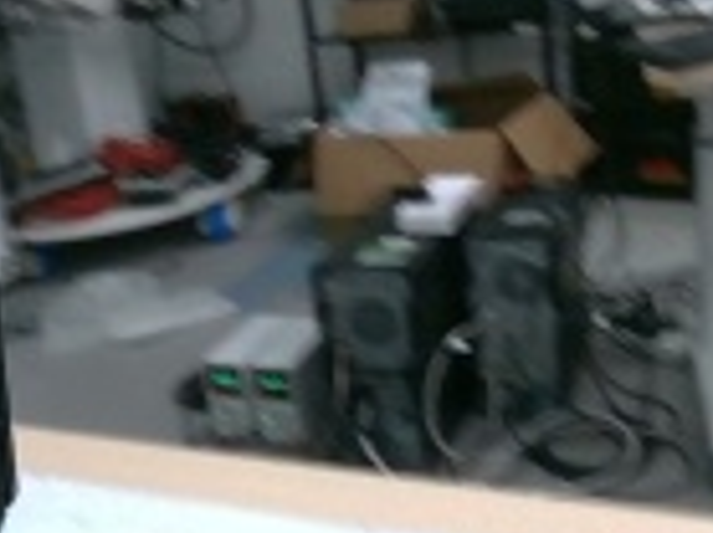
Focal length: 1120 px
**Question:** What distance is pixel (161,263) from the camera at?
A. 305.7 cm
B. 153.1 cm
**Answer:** A.

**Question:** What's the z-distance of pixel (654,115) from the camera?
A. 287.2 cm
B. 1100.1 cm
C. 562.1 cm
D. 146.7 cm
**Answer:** A.

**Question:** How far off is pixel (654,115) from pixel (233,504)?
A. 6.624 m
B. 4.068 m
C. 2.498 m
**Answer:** C.

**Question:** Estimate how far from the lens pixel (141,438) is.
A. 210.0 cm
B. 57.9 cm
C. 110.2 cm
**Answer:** A.

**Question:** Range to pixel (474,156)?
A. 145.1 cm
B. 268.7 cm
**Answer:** B.

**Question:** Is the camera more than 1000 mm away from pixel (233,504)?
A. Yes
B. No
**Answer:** B.

